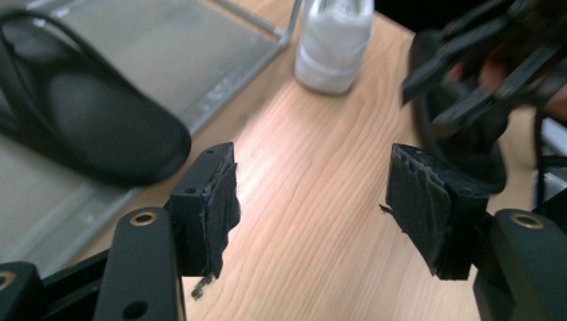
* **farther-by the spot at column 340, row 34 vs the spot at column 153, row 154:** 0.060 metres
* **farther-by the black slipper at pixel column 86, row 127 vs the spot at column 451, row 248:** 0.177 metres
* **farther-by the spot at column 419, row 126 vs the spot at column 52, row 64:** 0.098 metres
